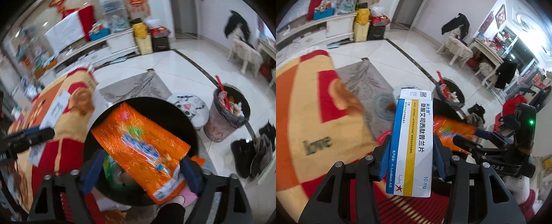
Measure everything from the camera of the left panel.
<question>The cat-face stool at (189,107) to the orange-and-red cloth at (69,120), how far? Answer in centimeters. Tell me briefly.</question>
<answer>Looks like 57.1 cm.</answer>
<question>how far past the cat-face stool at (189,107) is the point at (171,46), depth-wise
Answer in centimeters. Tell me briefly.</question>
<answer>Around 101.6 cm, I think.</answer>
<question>From where this photo was taken, how far away is the orange-and-red cloth at (69,120)? Answer in centimeters. Tell me briefly.</question>
<answer>Somewhere near 21.3 cm.</answer>
<question>How far would I have to move to get from the green wrapper at (110,165) to the round black bin at (172,107) in a straight line? Answer in centimeters. Tell me briefly.</question>
<answer>About 16.7 cm, straight-line.</answer>
<question>What's the 3D distance the point at (129,77) to the point at (183,58)? Answer in centimeters. Tell me briefly.</question>
<answer>It's about 84.2 cm.</answer>
<question>what is distance of the green wrapper at (110,165) to the camera
Answer in centimeters. Tell me briefly.</question>
<answer>I'd estimate 19.7 cm.</answer>
<question>Estimate depth: the point at (183,58). Answer in centimeters. Tell me briefly.</question>
<answer>It's roughly 121.5 cm from the lens.</answer>
<question>Who is nearer to the camera, the round black bin at (172,107) or the point at (162,44)? Tell me briefly.</question>
<answer>Pretty sure it's the round black bin at (172,107).</answer>
